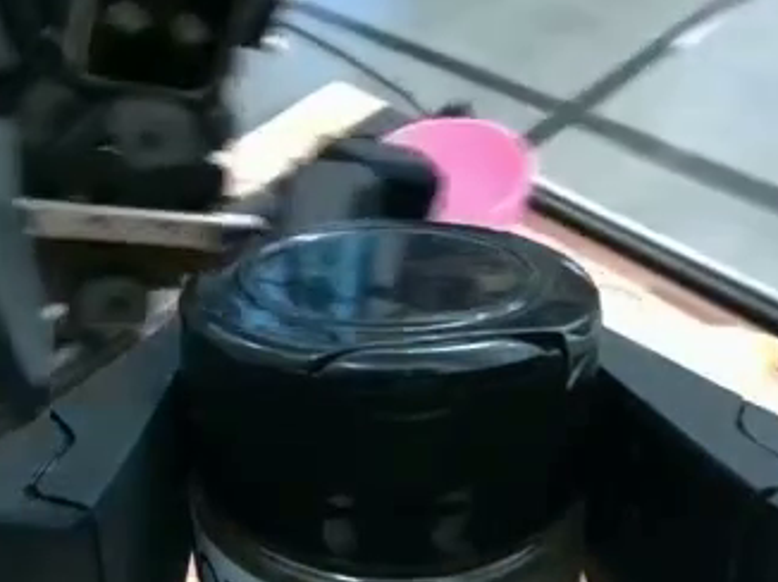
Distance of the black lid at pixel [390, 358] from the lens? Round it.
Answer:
7 centimeters.
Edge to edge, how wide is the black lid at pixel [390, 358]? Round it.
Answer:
4 centimeters.
